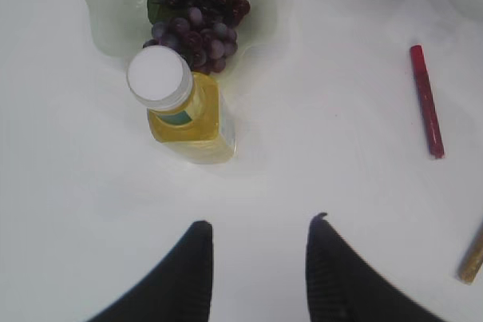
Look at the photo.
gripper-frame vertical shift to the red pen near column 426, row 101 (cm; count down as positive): 4
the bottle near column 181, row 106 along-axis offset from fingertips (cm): 16
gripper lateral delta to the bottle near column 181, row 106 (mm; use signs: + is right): -52
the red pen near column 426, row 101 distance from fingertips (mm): 373
